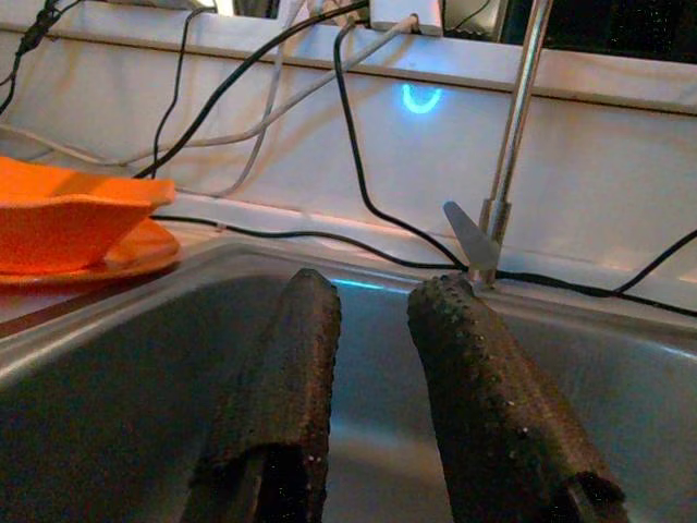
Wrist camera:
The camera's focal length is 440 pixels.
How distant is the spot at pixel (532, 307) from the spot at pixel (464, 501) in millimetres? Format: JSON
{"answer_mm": 362}
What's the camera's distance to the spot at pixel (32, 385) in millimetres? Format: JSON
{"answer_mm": 199}
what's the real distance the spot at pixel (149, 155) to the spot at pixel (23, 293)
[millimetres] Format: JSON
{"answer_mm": 297}
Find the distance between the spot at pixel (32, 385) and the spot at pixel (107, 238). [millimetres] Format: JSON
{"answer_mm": 111}
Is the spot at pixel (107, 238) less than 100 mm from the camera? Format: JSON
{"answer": false}
